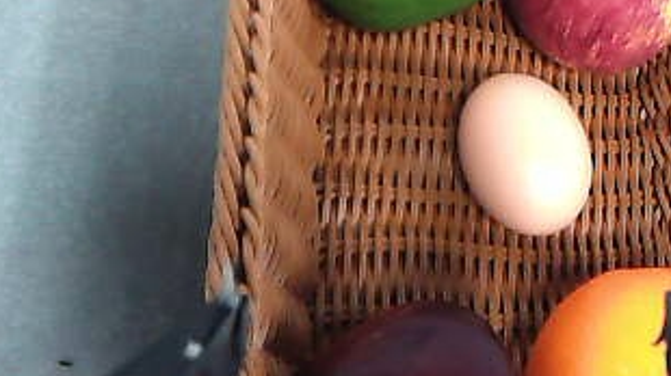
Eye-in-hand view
To fit around the egg at (520, 137), the fingers should spread 4.4 cm.
